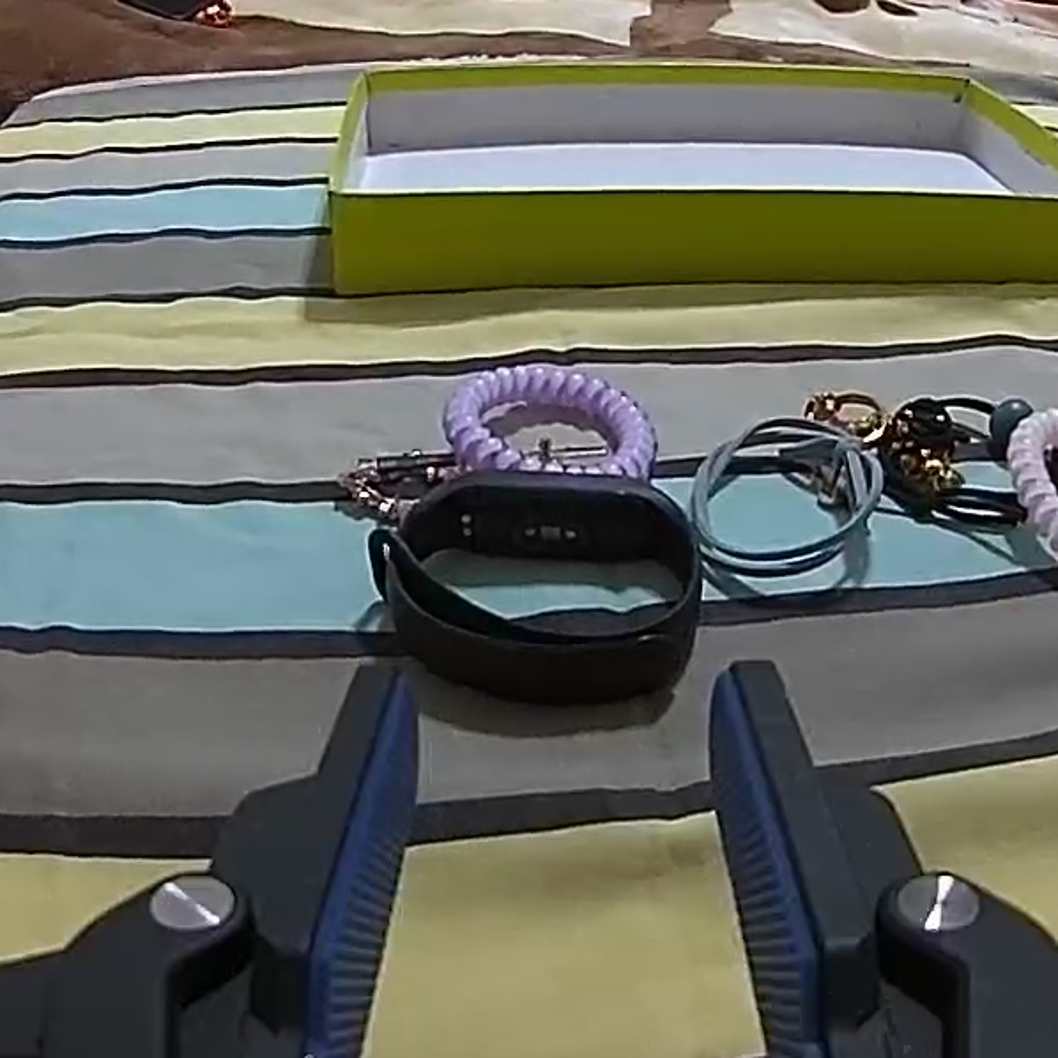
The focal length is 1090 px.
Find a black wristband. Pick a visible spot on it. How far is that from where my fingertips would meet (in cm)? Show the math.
Where the fingertips would meet: pixel (555, 696), depth ~ 13.1 cm
Black wristband: pixel (558, 521), depth ~ 22.8 cm
Forward = object depth - fingertip depth = 22.8 - 13.1 = 9.7 cm
Right of the fingertips ~ 0.0 cm
Down from the fingertips ~ -1.2 cm
Straight-line distance = sqrt(forward**2 + right**2 + down**2) = sqrt(9.7**2 + 0.0**2 + (-1.2)**2) = 9.8 cm
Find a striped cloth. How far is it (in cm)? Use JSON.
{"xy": [7, 584], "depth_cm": 21.7}
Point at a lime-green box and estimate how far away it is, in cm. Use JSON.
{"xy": [696, 200], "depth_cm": 33.0}
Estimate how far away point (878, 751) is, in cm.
18.4
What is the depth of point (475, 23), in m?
0.91
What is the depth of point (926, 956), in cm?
7.0
